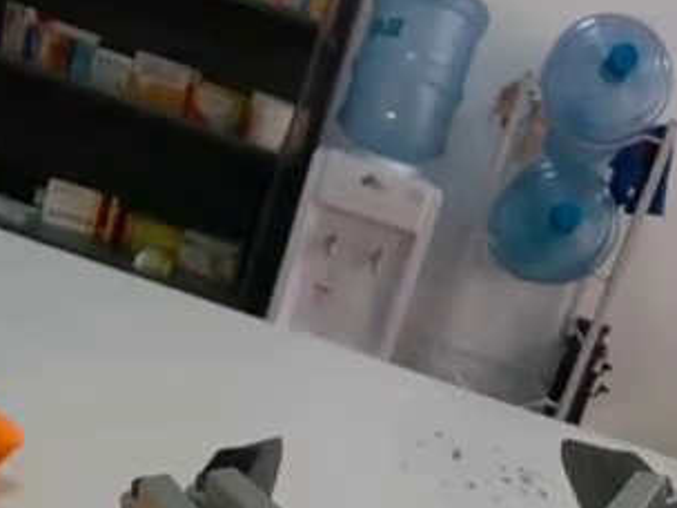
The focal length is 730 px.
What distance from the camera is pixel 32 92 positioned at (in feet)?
6.70

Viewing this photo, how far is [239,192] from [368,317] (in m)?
0.56

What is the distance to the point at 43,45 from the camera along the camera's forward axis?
1958 millimetres

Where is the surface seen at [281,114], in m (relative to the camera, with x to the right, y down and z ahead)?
(-0.130, -0.325, 1.740)

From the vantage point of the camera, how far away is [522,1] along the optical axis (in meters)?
1.83

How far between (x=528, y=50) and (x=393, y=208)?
61.4 cm

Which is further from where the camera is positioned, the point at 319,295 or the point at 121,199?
the point at 121,199

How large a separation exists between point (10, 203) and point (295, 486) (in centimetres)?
171.5

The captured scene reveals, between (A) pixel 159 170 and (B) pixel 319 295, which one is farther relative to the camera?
(A) pixel 159 170

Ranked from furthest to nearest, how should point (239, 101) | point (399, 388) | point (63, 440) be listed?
point (239, 101)
point (399, 388)
point (63, 440)

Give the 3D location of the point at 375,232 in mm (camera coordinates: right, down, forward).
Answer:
(84, -46, 1633)

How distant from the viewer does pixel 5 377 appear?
467 millimetres

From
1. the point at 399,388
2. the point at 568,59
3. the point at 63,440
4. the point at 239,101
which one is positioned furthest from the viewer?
the point at 239,101

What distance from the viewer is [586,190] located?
5.266ft

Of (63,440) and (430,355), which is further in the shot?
(430,355)

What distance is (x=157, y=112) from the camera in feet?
5.79

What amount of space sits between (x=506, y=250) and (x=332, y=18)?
683 millimetres

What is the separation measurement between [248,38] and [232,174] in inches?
14.02

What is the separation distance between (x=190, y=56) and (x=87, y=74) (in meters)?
0.26

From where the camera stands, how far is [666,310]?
1949mm

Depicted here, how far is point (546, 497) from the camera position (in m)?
0.52

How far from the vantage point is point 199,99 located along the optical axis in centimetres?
190.4

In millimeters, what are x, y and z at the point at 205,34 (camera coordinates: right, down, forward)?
(-343, -572, 1957)
